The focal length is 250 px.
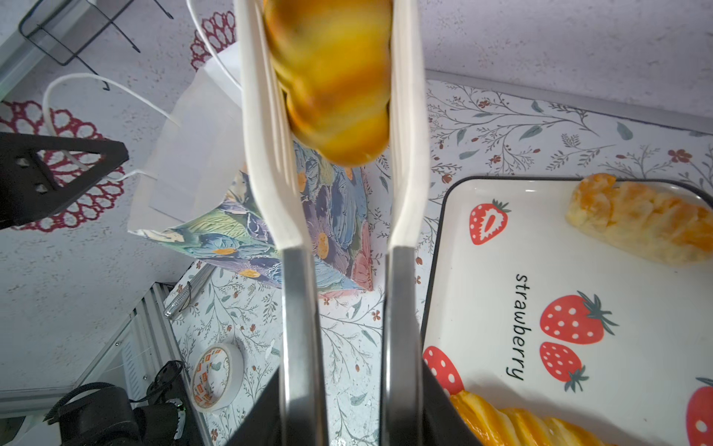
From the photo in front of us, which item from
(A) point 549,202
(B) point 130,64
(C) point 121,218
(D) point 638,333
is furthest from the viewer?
(C) point 121,218

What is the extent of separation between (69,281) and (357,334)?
23.22 inches

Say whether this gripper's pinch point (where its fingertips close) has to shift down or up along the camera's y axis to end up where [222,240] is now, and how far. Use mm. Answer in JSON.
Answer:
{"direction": "up", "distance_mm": 32}

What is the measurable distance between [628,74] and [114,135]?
2.683ft

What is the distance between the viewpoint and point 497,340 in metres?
0.288

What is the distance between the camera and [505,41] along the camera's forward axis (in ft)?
1.316

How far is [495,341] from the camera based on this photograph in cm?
28.8

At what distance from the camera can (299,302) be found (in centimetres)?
6.3

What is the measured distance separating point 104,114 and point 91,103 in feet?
0.066

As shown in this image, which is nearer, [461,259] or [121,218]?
[461,259]

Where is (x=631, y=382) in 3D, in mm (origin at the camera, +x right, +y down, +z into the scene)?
(261, 146, 234)

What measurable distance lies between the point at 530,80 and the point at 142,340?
0.901 meters

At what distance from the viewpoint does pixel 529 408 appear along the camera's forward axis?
0.255m

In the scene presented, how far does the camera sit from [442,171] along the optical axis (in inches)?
16.08

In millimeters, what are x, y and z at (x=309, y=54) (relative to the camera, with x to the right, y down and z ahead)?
(-15, -49, 80)

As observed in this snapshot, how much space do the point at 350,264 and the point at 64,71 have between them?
19.97 inches

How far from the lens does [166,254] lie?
0.599 meters

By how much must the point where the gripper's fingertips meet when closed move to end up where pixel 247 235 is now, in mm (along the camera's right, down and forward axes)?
(-86, -36, 109)

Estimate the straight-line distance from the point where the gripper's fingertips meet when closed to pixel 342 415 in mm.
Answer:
301

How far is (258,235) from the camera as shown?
0.206 meters

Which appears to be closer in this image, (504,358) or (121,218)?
(504,358)

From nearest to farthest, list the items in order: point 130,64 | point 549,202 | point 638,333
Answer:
point 638,333, point 549,202, point 130,64

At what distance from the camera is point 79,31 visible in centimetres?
35.6

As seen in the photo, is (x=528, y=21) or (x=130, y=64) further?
(x=130, y=64)

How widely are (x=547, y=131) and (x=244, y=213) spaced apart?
0.422 meters

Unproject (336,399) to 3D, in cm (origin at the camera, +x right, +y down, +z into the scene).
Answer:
(-2.4, 23.1, 33.7)

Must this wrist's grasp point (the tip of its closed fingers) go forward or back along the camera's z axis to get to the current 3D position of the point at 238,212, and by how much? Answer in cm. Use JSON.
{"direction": "forward", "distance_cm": 8.6}
